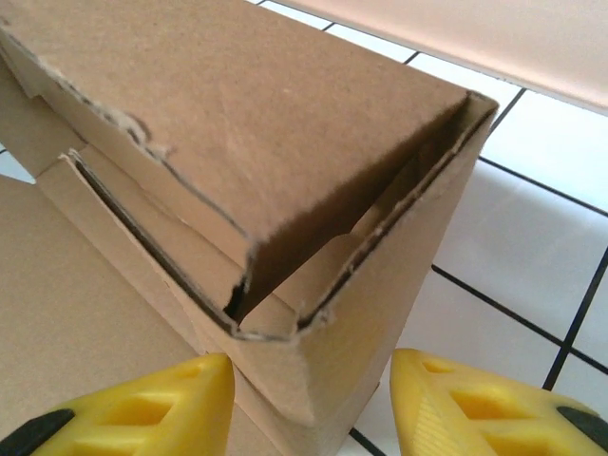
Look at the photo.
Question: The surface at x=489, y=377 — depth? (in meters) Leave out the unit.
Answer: 0.073

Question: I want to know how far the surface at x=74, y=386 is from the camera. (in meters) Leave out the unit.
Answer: 0.190

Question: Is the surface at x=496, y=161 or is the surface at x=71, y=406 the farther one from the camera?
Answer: surface at x=496, y=161

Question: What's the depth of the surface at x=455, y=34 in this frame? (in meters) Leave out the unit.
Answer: 0.351

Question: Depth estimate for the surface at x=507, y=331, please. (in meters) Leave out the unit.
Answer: 0.195

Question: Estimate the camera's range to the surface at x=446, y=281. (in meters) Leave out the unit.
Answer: 0.214

